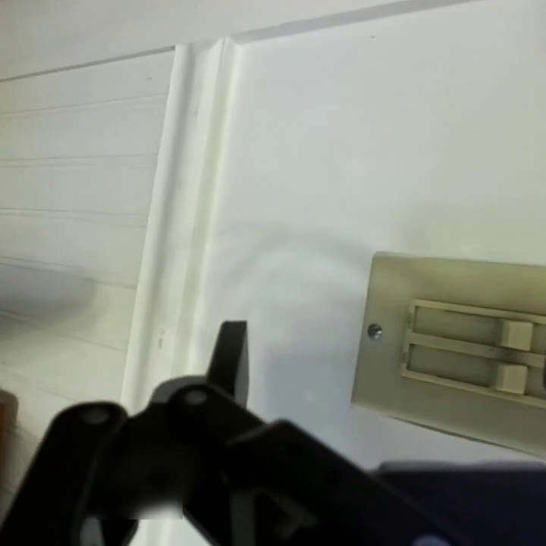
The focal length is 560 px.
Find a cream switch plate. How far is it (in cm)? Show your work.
Pixel: (512, 281)
Opposite edges: (498, 446), (524, 265)
Span in pixels = sqrt((524 - 498)^2 + (446 - 265)^2) = 183 px
True span: about 7.0 cm
Depth = focal length * true span / span in pixels = 560 * 7.0 / 183 = 21.4 cm
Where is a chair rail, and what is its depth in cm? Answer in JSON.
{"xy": [180, 196], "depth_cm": 36.6}
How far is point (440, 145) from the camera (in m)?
0.281
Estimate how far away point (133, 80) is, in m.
0.409
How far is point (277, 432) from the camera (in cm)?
9.7
